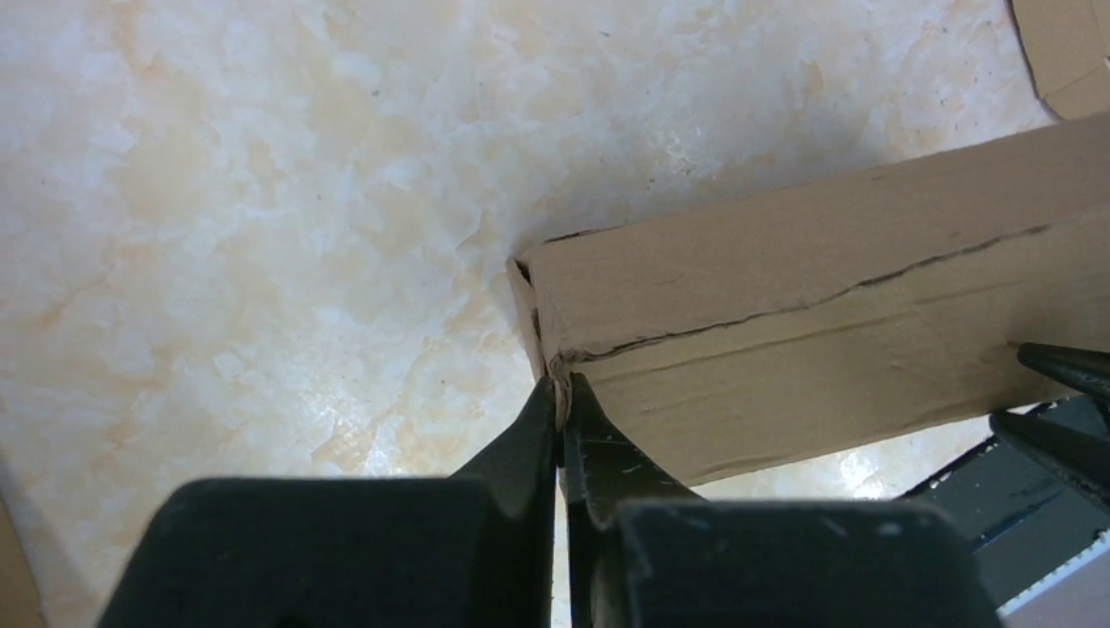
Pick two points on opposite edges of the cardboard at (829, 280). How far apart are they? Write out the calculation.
True span: about 8.2 cm
Edge pixels: (808, 185), (867, 441)
Span in the image = sqrt((867 - 808)^2 + (441 - 185)^2) = 263 px
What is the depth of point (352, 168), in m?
0.307
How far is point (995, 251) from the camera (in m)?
0.162
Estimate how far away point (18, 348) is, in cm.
30.1
